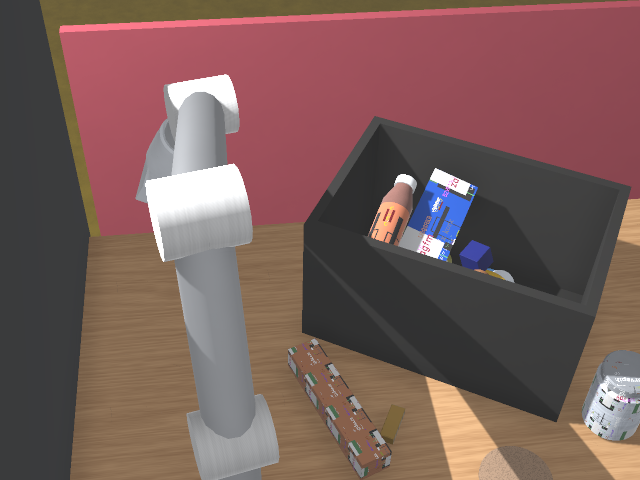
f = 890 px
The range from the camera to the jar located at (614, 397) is one hundred thirteen centimetres.
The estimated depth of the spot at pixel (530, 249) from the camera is one hundred thirty-six centimetres.
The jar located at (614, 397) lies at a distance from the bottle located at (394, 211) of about thirty-seven centimetres.
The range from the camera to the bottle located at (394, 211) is one hundred twenty centimetres.
